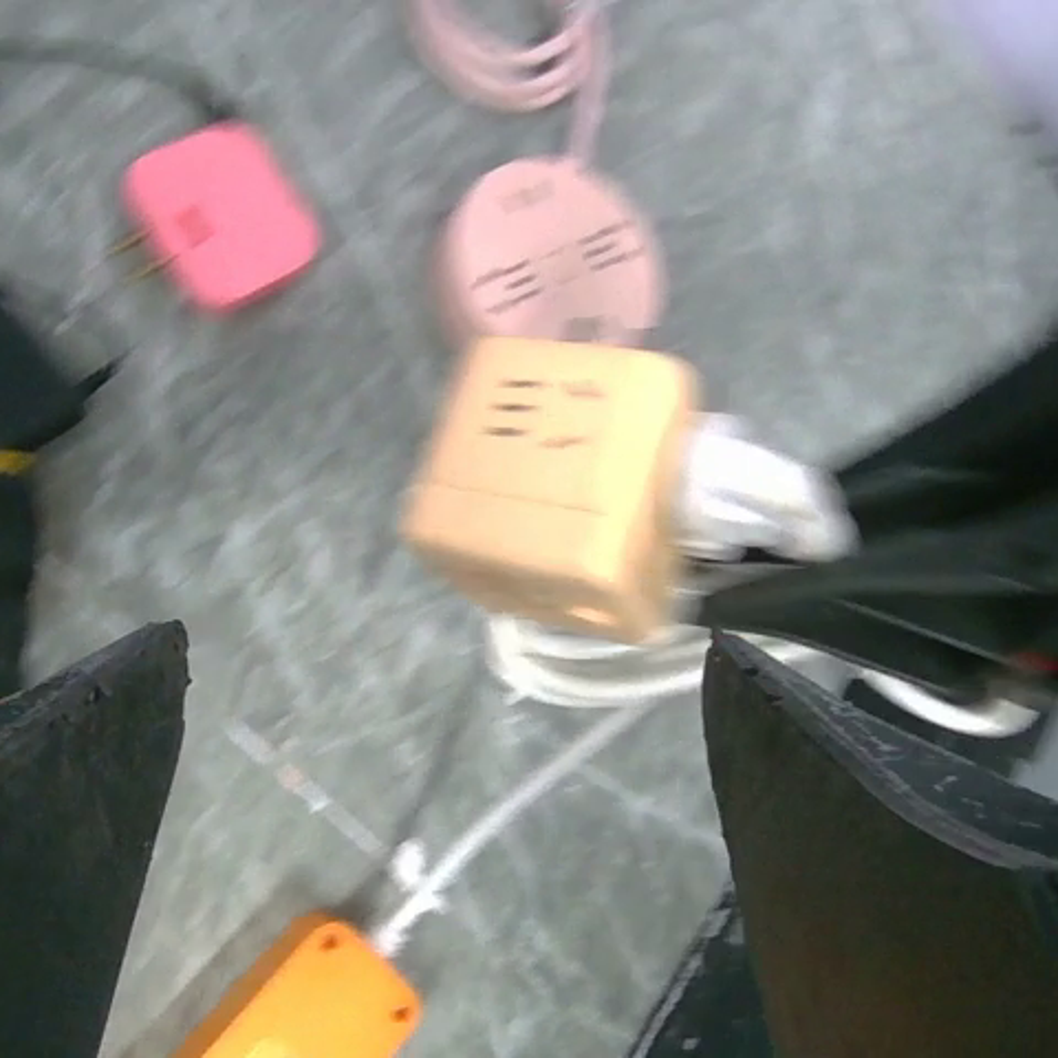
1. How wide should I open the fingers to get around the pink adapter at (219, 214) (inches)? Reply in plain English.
The pink adapter at (219, 214) has a width of 2.5 inches.
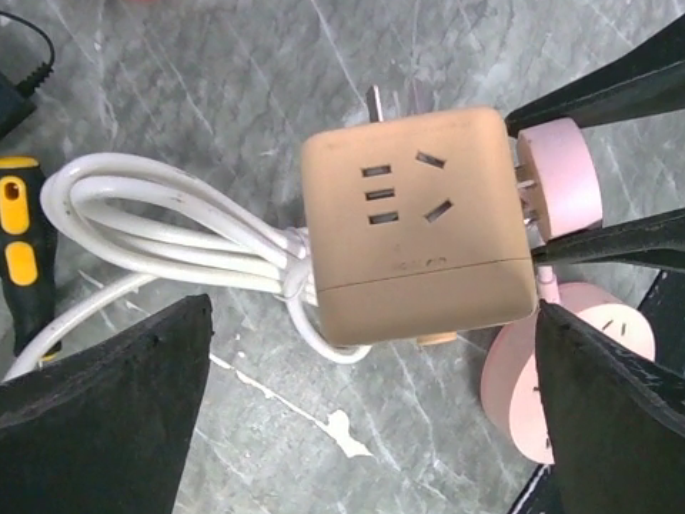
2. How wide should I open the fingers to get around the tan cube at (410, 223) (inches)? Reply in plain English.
The tan cube at (410, 223) has a width of 2.1 inches.
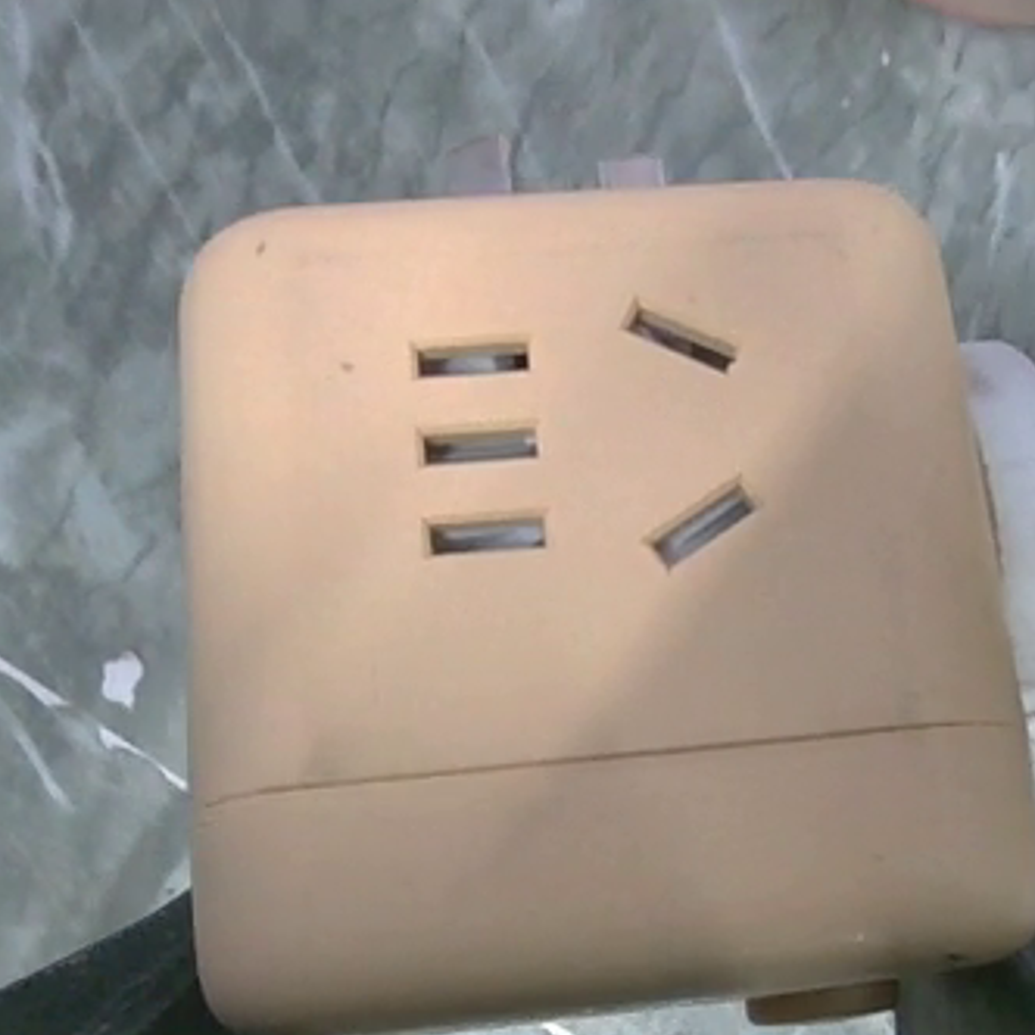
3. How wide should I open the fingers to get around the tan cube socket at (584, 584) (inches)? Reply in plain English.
The tan cube socket at (584, 584) has a width of 2.1 inches.
